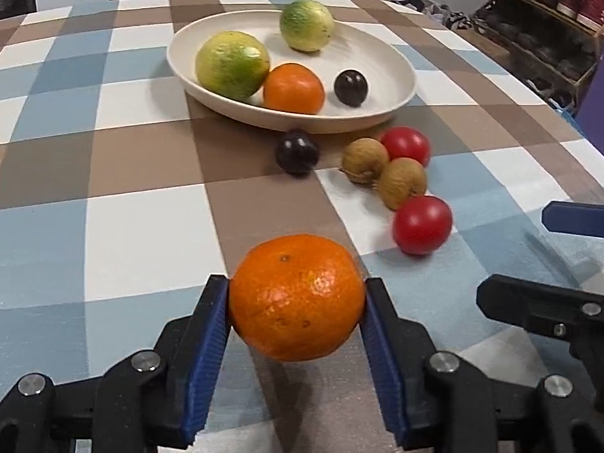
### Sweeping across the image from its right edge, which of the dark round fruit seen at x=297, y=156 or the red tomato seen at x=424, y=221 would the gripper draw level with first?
the red tomato

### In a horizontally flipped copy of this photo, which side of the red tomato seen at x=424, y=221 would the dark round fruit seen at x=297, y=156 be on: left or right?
right

